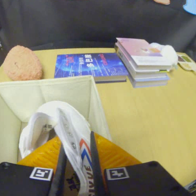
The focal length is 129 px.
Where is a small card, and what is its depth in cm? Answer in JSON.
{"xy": [187, 64], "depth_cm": 54.7}
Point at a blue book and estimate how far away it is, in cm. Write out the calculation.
Position in the image: (89, 66)
Opposite edges: (55, 69), (125, 67)
Size in the image = sqrt((125 - 55)**2 + (69 - 67)**2) = 70 px
Physical size ~ 26.0 cm
Depth = focal length * physical size / size in the image = 129 * 26.0 / 70 = 47.9 cm
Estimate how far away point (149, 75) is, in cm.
42.2
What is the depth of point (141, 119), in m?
0.339
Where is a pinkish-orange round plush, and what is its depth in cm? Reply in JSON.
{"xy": [23, 64], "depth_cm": 40.3}
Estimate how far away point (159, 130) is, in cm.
30.0
